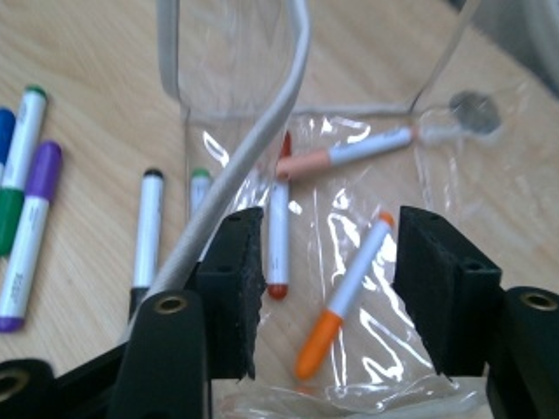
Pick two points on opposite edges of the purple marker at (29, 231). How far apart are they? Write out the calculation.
Physical size ≈ 13.2 cm
Edges: (6, 332), (51, 141)
Size in the image = sqrt((51 - 6)^2 + (332 - 141)^2) = 196 px
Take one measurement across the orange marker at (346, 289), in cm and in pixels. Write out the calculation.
Physical size ≈ 13.8 cm
Edges: (300, 377), (387, 213)
Size in the image = sqrt((387 - 300)^2 + (377 - 213)^2) = 186 px
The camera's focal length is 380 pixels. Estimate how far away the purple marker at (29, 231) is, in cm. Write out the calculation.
Distance from the camera = focal length * physical size / size in the image = 380 * 13.2 / 196 = 25.6 cm
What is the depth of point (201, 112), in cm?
31.2
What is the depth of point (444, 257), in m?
0.077
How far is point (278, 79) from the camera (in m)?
0.340
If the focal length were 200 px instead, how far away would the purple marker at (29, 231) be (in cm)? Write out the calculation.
Distance from the camera = focal length * physical size / size in the image = 200 * 13.2 / 196 = 13.5 cm
